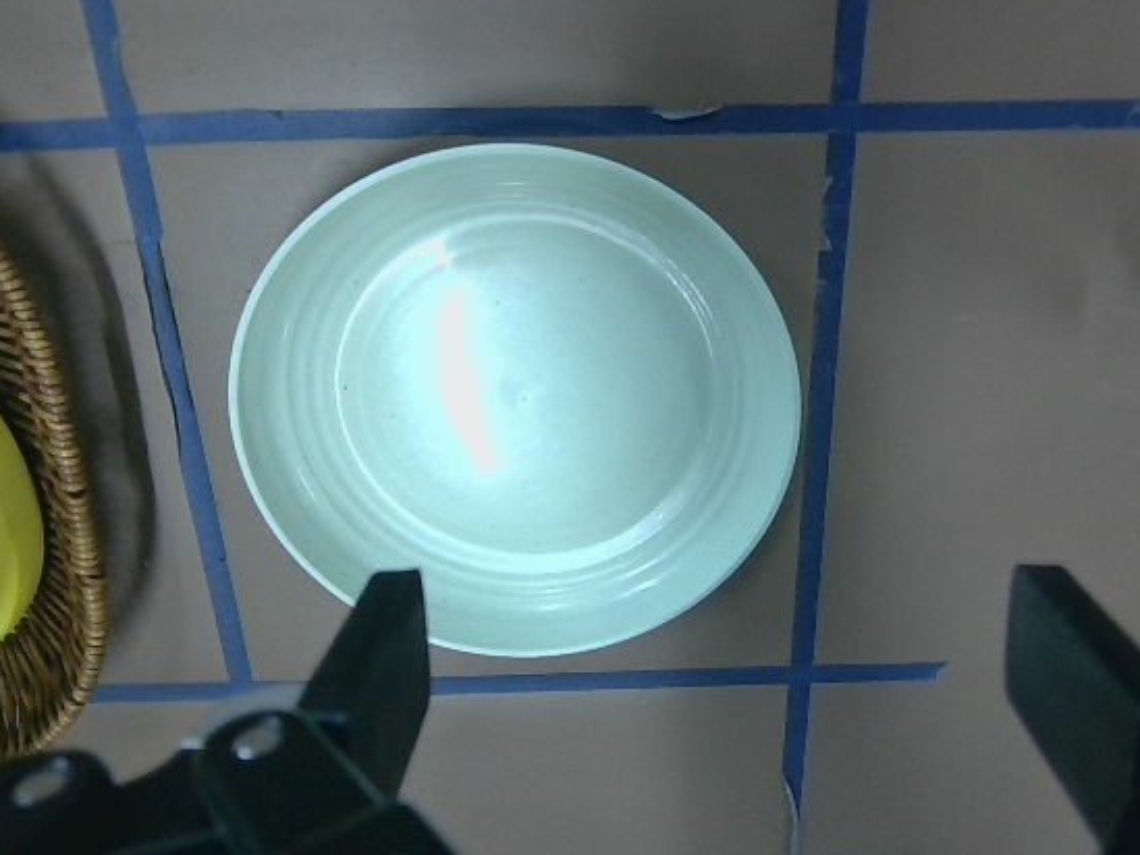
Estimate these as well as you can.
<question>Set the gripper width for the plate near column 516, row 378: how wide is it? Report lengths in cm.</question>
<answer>19.5 centimetres wide.</answer>
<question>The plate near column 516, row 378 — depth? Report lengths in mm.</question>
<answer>The depth is 352 millimetres.</answer>
